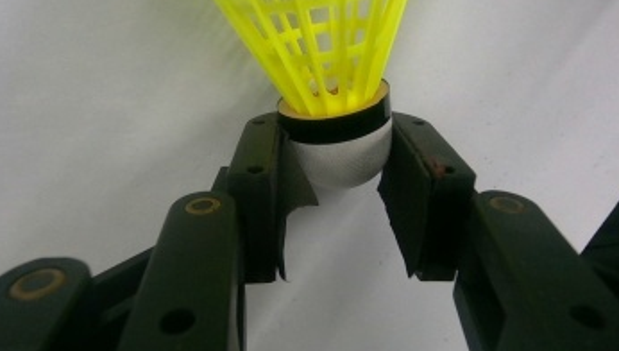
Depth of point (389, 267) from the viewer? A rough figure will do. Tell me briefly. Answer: Measured from the camera, point (389, 267) is 13 cm away.
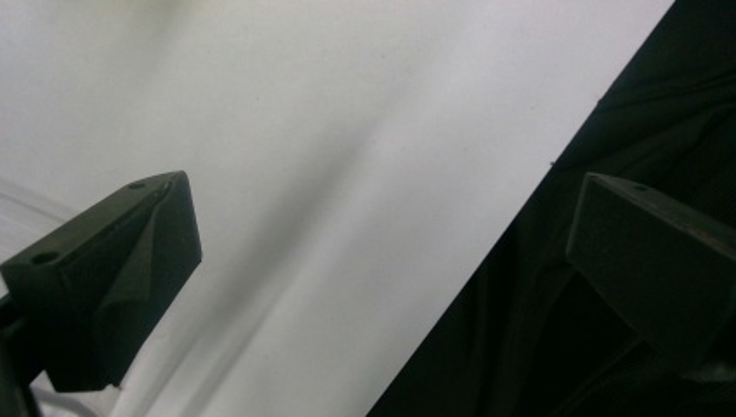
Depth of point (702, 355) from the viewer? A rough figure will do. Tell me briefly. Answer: Measured from the camera, point (702, 355) is 6 cm away.
